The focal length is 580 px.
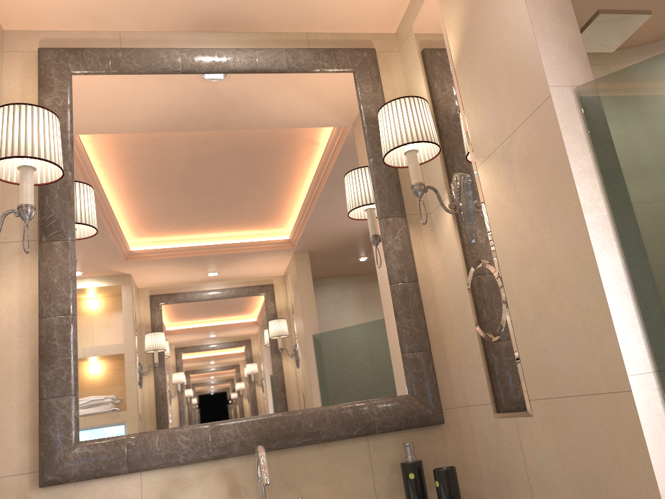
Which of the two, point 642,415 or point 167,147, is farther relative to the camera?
point 167,147

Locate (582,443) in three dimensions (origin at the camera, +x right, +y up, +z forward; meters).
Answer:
(0.55, -0.42, 1.26)

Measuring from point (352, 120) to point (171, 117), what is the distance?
0.60 metres

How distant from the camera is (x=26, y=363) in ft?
5.19

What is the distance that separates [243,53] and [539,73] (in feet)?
3.43

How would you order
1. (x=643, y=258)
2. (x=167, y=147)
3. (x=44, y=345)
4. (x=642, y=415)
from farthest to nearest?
1. (x=643, y=258)
2. (x=167, y=147)
3. (x=44, y=345)
4. (x=642, y=415)

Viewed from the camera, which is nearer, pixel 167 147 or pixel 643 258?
pixel 167 147

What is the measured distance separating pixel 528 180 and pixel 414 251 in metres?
0.59

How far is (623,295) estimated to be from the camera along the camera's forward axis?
1156 mm

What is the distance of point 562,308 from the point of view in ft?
4.24

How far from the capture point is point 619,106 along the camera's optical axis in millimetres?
4462

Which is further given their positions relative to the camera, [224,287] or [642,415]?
[224,287]

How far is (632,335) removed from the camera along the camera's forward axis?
1.13m

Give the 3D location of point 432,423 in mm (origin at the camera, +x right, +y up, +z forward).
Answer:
(298, -520, 1724)

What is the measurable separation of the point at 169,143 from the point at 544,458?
4.61ft

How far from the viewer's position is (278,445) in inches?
63.6

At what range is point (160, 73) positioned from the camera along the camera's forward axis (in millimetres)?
1896

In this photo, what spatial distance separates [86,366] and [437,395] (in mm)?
1019

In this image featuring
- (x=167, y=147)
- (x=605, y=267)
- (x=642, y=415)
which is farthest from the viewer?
(x=167, y=147)

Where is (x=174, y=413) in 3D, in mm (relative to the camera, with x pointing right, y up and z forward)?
(-439, -456, 1600)

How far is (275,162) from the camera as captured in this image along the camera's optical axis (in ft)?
6.18

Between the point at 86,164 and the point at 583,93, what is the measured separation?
3.47 m

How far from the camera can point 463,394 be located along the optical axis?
1798 millimetres
